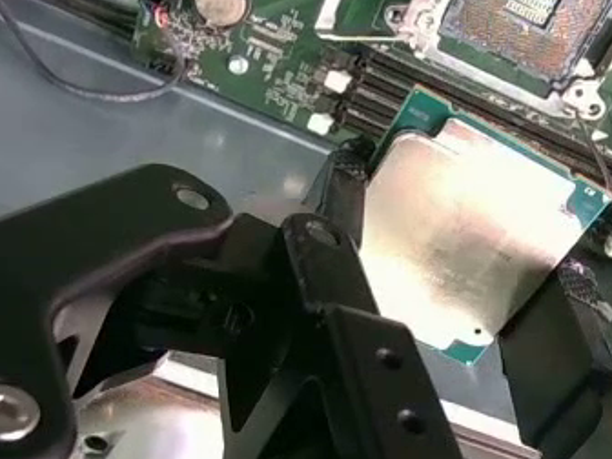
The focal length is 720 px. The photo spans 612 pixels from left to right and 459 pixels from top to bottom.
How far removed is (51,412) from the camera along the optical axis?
0.067 metres

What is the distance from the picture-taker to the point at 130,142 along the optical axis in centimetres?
27.6

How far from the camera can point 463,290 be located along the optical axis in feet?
0.488

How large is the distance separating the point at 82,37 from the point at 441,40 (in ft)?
0.498

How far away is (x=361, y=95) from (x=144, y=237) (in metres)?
0.228

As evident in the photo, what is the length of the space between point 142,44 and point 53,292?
25.5 cm

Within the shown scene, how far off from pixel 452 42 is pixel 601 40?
0.061m

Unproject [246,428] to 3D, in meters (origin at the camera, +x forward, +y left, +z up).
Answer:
(0.102, 0.008, -0.028)

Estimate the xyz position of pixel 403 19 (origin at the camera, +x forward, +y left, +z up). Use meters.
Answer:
(0.292, -0.039, 0.084)

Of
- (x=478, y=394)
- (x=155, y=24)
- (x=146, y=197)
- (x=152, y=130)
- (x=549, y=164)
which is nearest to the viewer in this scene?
(x=146, y=197)

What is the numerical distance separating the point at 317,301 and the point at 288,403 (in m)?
0.014

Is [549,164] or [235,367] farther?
[549,164]

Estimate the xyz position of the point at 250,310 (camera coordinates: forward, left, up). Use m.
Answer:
(0.111, 0.008, -0.012)

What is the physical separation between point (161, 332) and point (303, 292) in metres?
0.024

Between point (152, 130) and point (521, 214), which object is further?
point (152, 130)

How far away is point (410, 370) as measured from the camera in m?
0.086

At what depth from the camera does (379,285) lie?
151 millimetres

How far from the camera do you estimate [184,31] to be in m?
0.314

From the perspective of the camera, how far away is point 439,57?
30.1 centimetres

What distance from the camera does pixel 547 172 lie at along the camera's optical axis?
5.42 inches

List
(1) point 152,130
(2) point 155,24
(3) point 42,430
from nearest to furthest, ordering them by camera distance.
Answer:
(3) point 42,430 → (1) point 152,130 → (2) point 155,24

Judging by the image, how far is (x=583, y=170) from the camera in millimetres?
315

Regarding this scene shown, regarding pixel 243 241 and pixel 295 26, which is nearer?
pixel 243 241
